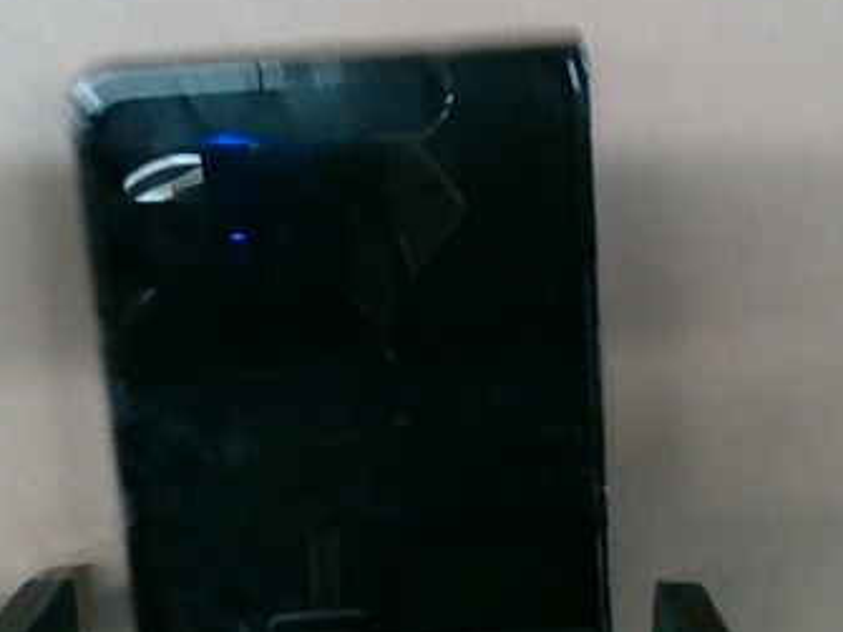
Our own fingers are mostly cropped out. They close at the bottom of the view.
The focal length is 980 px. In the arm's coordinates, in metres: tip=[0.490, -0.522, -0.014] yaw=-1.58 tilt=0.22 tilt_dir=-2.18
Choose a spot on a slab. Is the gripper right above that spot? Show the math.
Slab: at (346, 376)
Spot straight below the gripper: (366, 603)
Gap right in the image ≈ -0.002 m
Gap up in the image ≈ 0.045 m
Image right, in the arm's axes = (cos(yaw), sin(yaw)) = (cos(-1.58), sin(-1.58)) = (-0.009, -1.000)
Image up, in the arm's axes = (-sin(yaw), cos(yaw)) = (1.000, -0.009)
Move = gap right × image right + gap up × image up = -0.002 × (-0.009, -1.000) + 0.045 × (1.000, -0.009) = (0.045, 0.002) m
Target = tip + move = (0.490, -0.522) + (0.045, 0.002) = (0.535, -0.520) m
Length of the move = √(0.045² + 0.002²) = 0.045 m
Lined up (within 0.02 m)? 0.045 ≥ 0.02, so no
